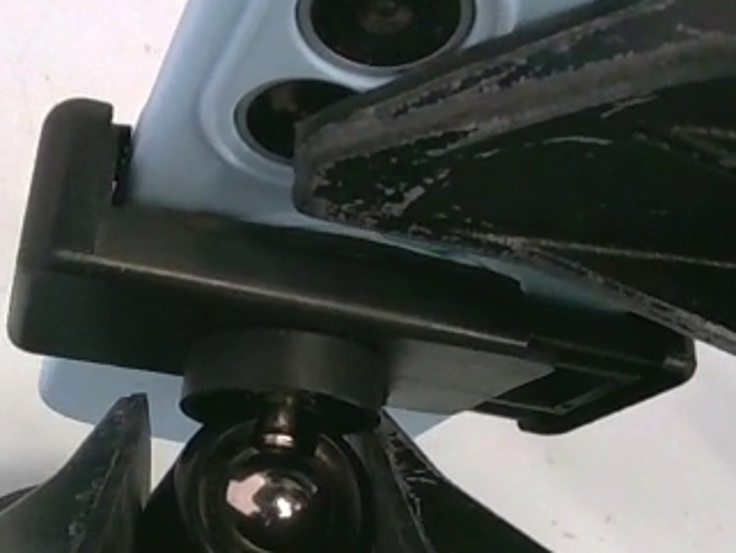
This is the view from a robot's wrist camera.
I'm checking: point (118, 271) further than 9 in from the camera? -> no
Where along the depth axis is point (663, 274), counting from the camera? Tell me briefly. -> Around 4.3 in.
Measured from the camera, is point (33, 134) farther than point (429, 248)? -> yes
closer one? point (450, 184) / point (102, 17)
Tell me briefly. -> Point (450, 184), I think.
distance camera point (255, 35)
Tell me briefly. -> Depth: 3.4 in.
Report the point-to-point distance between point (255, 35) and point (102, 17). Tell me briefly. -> I'd say 13.0 in.
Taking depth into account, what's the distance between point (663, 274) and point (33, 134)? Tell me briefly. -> It comes to 11.4 in.
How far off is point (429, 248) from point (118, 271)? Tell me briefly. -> About 1.7 in apart.
